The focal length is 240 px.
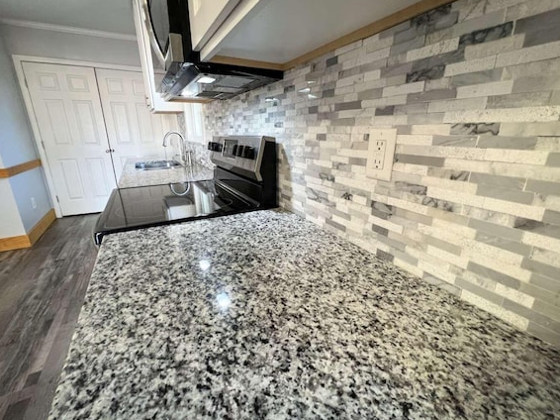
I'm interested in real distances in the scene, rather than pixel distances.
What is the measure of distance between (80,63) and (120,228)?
11.2ft

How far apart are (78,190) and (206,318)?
3912mm

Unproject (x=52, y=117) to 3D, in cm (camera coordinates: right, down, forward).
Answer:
(-283, -115, 303)

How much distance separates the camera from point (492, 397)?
314mm

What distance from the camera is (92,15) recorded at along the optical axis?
8.08 ft

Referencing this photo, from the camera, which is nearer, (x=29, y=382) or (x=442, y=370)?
(x=442, y=370)

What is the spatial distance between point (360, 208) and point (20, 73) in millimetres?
4129

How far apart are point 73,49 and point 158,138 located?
1.30 meters

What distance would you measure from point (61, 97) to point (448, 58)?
13.5ft

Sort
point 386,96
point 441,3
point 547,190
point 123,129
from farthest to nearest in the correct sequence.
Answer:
point 123,129
point 386,96
point 441,3
point 547,190

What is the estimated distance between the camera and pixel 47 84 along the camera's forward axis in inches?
115

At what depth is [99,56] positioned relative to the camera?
3.06 m

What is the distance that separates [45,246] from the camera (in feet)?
8.26

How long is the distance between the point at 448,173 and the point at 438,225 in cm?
11

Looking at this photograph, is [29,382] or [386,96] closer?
[386,96]

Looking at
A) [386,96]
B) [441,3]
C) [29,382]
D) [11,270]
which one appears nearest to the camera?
[441,3]

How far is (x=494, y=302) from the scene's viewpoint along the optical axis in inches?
17.7

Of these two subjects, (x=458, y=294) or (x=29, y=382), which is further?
(x=29, y=382)

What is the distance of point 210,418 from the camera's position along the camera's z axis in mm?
288

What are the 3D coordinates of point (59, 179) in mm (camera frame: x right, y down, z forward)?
(-2895, -396, 3198)

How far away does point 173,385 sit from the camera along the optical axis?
325mm

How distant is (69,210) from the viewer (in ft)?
10.9

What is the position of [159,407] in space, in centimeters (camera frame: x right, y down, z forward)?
(-15, 25, 30)
